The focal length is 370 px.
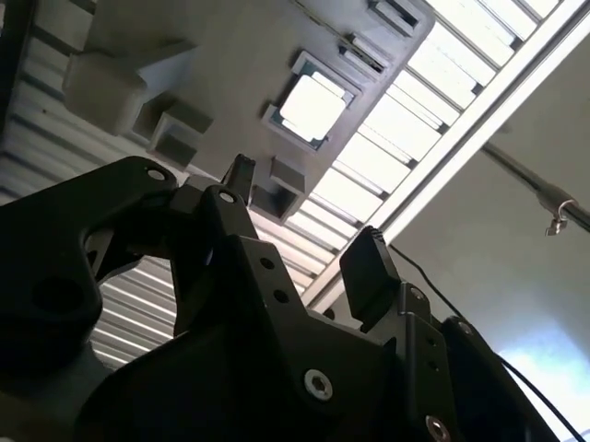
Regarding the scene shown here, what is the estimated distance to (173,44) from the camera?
0.913ft

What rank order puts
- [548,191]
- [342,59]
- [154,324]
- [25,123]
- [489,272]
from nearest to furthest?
[342,59] → [25,123] → [154,324] → [548,191] → [489,272]

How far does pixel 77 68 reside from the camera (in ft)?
0.522

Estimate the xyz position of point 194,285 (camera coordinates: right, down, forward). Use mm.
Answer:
(-27, 17, 97)

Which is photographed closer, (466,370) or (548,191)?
(466,370)

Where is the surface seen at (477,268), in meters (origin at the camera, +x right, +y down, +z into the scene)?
(0.749, 0.197, 1.486)

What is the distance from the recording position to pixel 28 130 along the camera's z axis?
0.319 meters

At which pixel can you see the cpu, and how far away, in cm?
(312, 105), 28.7 cm

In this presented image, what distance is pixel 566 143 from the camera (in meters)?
1.198

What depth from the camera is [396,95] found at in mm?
305

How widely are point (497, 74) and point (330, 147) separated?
0.484 ft

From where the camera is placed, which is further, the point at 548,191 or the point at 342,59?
the point at 548,191

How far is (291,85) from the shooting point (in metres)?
0.293

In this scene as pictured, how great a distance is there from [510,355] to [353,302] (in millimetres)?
2041

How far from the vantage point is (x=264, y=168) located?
1.085 ft

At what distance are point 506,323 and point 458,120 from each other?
5.479 feet

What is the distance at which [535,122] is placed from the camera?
45.79 inches

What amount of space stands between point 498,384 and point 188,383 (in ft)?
0.256
